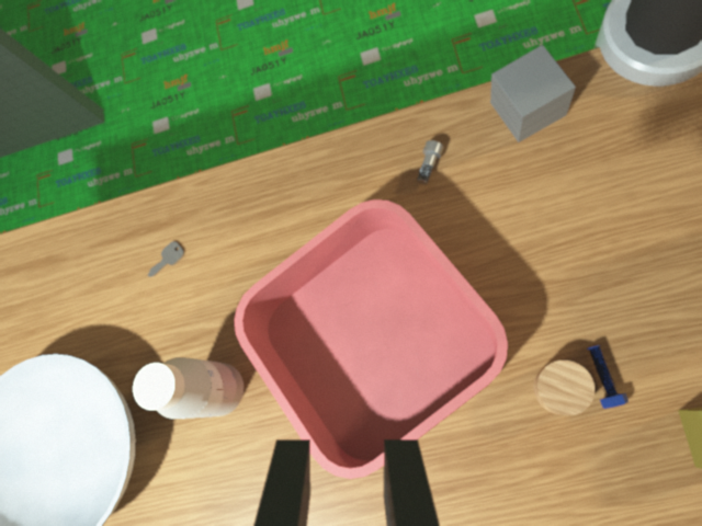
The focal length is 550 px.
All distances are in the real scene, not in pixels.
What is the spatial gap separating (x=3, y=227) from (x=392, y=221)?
1.473 m

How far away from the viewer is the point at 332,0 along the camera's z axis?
146.5 centimetres

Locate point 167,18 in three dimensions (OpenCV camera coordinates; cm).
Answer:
(-52.5, -70.1, 157.3)

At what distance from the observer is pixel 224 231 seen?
48.9cm

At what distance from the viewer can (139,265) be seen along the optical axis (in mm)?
499

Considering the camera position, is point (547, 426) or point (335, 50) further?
point (335, 50)

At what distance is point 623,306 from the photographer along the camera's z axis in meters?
0.404

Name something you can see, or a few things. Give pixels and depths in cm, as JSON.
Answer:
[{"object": "cylinder", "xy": [564, 388], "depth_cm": 37.5}, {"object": "bowl", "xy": [61, 444], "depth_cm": 46.9}, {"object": "bin", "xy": [369, 336], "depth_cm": 43.5}, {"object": "cube", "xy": [531, 93], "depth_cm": 41.2}, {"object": "key", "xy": [168, 258], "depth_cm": 49.1}, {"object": "bolt", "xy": [607, 380], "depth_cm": 38.3}]

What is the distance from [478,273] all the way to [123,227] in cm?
32.5

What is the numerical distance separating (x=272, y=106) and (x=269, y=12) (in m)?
0.289

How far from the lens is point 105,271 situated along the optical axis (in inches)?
19.90

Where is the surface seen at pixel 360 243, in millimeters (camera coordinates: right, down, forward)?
(8, -16, 456)

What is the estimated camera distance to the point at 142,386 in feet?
1.192

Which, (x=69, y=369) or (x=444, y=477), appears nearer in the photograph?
(x=444, y=477)

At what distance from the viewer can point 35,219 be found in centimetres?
150.2

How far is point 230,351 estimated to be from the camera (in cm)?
46.1

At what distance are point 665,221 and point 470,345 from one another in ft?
0.566

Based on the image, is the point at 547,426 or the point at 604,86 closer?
the point at 547,426
